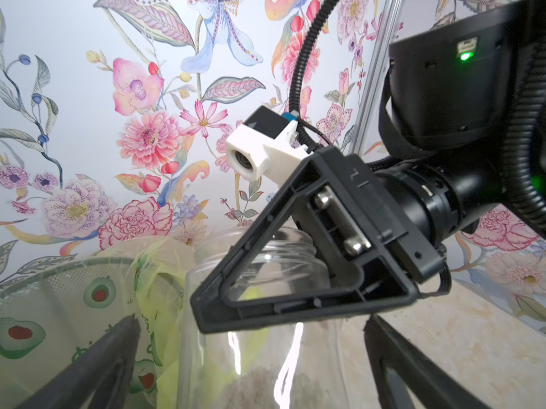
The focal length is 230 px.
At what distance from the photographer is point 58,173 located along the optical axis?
366 millimetres

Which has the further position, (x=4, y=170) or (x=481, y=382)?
(x=481, y=382)

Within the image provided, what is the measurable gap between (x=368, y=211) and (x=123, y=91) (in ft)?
1.492

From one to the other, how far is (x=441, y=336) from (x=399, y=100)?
59.5cm

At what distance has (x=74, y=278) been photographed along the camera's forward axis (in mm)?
253

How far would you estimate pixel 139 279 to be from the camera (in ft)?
0.820

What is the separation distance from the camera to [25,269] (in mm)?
394

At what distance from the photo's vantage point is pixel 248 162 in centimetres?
16.6

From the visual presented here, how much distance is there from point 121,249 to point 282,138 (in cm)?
24.7

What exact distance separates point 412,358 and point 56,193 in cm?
52.9

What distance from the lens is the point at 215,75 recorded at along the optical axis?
1.533 feet

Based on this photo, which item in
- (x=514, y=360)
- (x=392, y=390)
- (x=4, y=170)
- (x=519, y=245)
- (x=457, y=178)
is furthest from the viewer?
(x=519, y=245)

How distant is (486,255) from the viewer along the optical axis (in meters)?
0.684

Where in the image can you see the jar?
[265, 353]

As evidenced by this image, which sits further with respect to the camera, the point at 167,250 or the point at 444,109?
the point at 167,250

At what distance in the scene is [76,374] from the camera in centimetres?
5.9

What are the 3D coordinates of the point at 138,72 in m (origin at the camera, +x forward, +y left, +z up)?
(0.380, 0.239, 0.219)

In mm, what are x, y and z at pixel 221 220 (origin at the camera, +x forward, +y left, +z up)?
(646, 149, -43)
